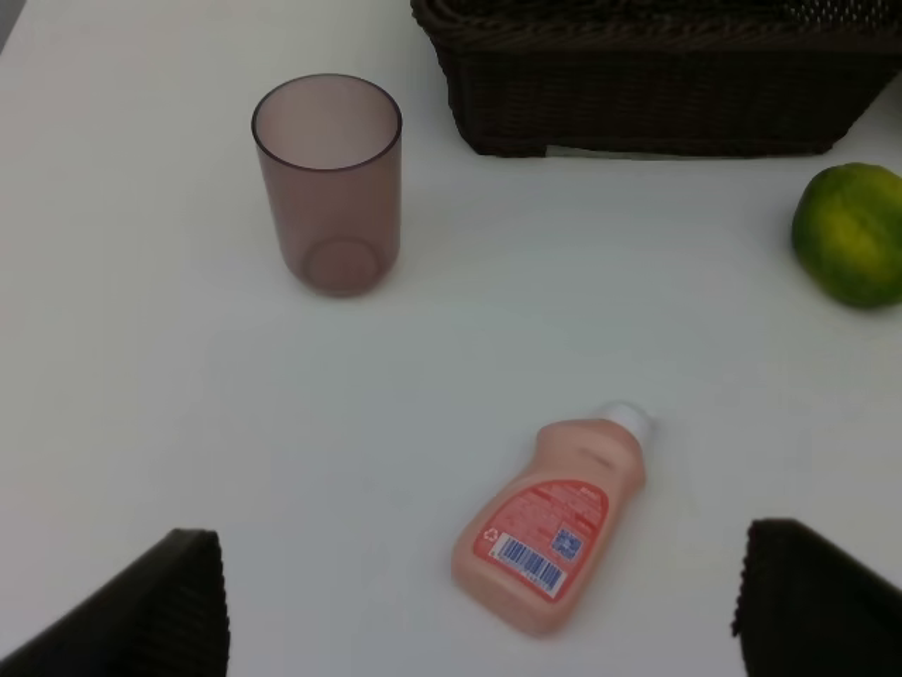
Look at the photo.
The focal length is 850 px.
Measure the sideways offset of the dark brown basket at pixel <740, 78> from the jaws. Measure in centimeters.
15.4 right
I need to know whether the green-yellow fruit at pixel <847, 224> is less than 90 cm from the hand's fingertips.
yes
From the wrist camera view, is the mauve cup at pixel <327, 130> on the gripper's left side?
yes
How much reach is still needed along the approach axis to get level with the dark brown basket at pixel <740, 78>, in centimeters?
38.9
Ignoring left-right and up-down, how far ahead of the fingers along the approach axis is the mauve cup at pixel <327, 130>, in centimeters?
34.3
